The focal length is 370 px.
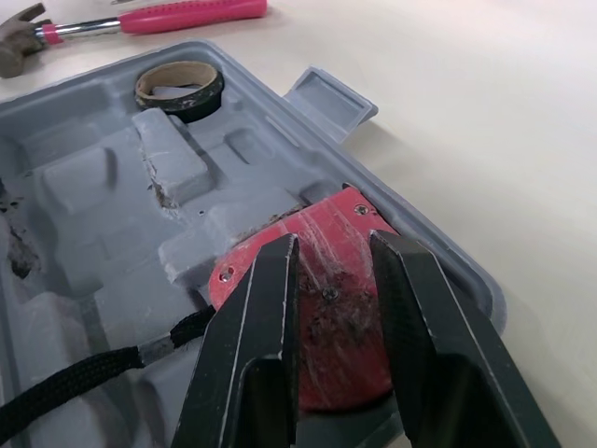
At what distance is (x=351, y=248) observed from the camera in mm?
103

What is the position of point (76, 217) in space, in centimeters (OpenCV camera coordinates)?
(-8.3, -0.3, 13.5)

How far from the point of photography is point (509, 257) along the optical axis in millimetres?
115

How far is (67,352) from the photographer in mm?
93

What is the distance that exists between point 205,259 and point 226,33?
167mm

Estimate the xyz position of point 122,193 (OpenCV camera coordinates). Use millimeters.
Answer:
(-69, -12, 142)

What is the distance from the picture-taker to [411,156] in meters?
0.15

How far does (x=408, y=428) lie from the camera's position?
0.233 ft

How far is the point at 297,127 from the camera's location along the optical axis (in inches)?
5.77

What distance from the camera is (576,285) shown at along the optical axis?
0.355 ft

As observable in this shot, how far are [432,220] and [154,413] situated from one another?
102mm

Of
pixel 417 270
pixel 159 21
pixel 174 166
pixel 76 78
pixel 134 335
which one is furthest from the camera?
pixel 159 21

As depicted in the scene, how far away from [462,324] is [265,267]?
0.136ft

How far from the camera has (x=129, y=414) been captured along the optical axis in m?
0.09

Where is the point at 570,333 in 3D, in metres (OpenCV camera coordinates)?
(0.073, 0.030, 0.099)

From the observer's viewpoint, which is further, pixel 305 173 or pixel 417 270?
pixel 305 173

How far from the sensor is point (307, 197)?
0.13 m

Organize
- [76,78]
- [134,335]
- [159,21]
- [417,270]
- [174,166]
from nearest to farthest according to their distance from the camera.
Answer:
[417,270] < [134,335] < [174,166] < [76,78] < [159,21]

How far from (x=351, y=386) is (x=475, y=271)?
1.83 inches

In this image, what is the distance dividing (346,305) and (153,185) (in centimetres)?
8.9

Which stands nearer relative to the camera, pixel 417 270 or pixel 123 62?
pixel 417 270

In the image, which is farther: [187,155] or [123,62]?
[123,62]

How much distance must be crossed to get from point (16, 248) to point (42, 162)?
50mm
